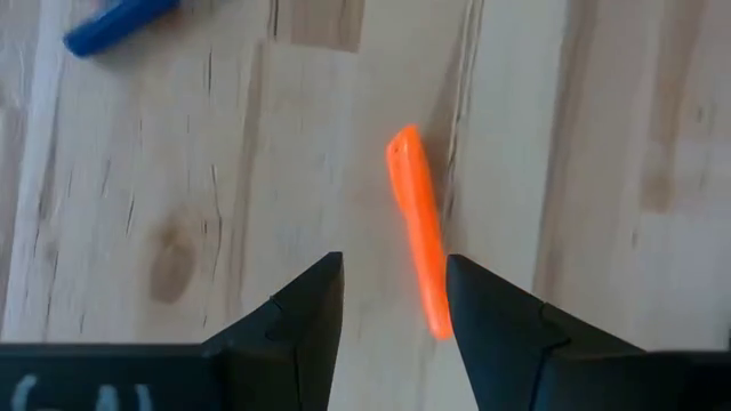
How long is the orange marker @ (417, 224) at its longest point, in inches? Roughly 3.2in at its longest.
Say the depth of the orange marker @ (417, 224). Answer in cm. Looks like 13.6cm.
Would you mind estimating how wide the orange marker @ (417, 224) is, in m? About 0.013m, judging by the image.
